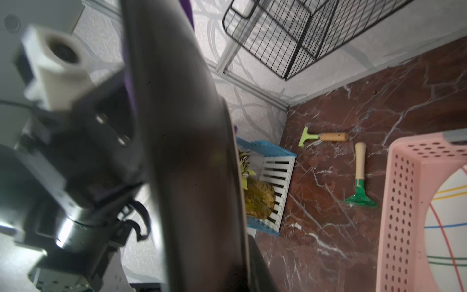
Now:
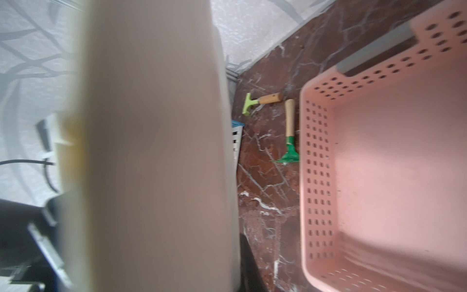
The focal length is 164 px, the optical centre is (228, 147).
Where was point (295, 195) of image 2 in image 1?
[365, 241]
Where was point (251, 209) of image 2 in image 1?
[305, 244]
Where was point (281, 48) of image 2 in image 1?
[346, 89]
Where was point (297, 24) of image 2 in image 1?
[366, 69]
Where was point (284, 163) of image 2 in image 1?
[351, 204]
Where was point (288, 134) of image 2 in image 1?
[358, 177]
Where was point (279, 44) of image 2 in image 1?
[344, 86]
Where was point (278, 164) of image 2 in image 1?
[343, 204]
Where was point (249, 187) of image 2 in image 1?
[302, 220]
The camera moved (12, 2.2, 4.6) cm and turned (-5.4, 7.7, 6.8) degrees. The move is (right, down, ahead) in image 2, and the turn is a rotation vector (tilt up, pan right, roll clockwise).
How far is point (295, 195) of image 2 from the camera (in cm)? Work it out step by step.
In image 1: (365, 241)
Lens distortion: small, but non-square pixels can throw off triangulation
Depth ~ 37.3 cm
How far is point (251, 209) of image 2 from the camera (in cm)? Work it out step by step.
In image 1: (305, 244)
Lens distortion: small, but non-square pixels can throw off triangulation
Depth ~ 49.8 cm
